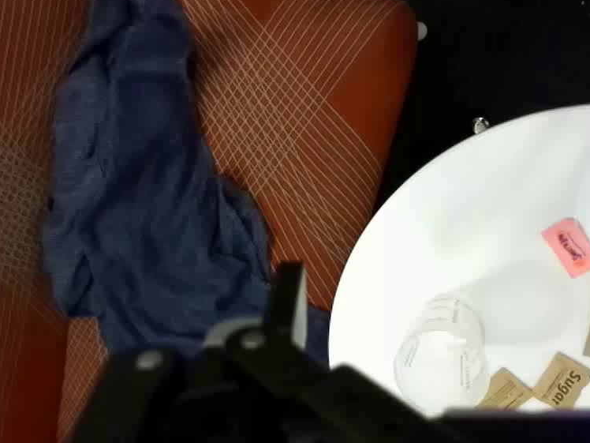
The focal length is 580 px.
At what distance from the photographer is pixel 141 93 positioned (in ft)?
3.06

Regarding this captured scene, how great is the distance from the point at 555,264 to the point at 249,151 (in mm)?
551

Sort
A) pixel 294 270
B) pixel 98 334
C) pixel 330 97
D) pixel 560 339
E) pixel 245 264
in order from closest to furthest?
pixel 294 270 → pixel 560 339 → pixel 330 97 → pixel 245 264 → pixel 98 334

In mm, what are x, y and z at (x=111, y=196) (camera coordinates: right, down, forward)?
(-290, -41, 959)

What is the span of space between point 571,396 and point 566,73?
807mm

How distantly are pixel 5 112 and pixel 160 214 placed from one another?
0.27m

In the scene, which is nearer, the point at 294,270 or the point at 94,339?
the point at 294,270

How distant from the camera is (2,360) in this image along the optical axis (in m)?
1.08

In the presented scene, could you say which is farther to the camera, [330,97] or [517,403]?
[330,97]

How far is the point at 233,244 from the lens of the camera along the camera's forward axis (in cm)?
100.0

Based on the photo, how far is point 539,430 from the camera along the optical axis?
0.294ft

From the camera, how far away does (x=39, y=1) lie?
2.844 ft

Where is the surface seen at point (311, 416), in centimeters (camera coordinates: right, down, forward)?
(0.3, 3.0, 8.9)

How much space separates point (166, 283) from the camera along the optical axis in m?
1.02

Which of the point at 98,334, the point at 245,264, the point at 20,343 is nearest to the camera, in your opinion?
the point at 245,264

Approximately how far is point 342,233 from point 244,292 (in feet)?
0.64

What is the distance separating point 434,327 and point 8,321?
81.2cm

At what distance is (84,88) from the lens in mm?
926

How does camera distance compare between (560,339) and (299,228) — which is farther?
(299,228)

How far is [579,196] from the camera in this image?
56.6cm

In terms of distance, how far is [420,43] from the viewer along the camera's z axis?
1.27m

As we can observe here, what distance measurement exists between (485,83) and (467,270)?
2.464 ft

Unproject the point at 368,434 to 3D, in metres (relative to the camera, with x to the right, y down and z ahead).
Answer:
(0.011, 0.031, 0.083)
